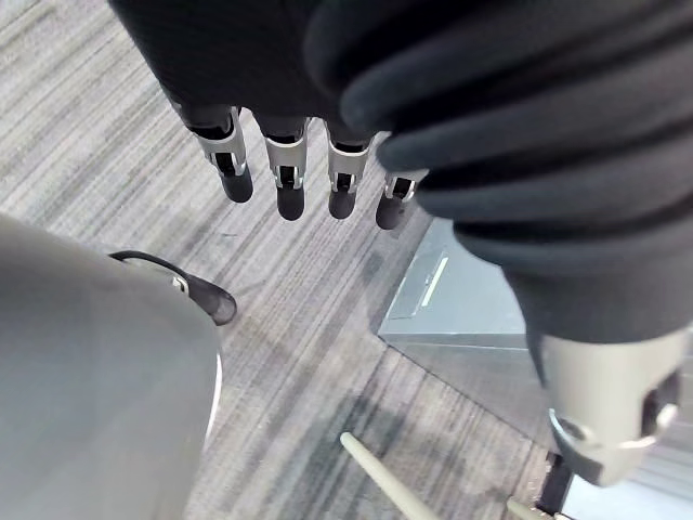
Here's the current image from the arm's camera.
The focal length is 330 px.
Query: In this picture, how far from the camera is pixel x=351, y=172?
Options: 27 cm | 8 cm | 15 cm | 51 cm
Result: 15 cm
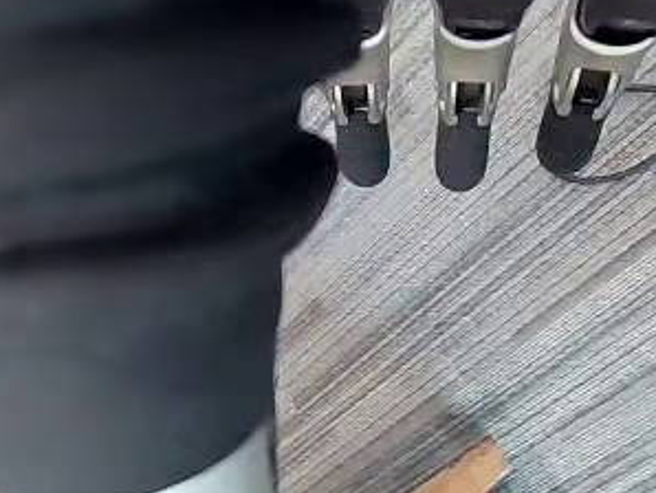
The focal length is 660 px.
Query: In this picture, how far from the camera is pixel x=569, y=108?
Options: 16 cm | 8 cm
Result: 16 cm
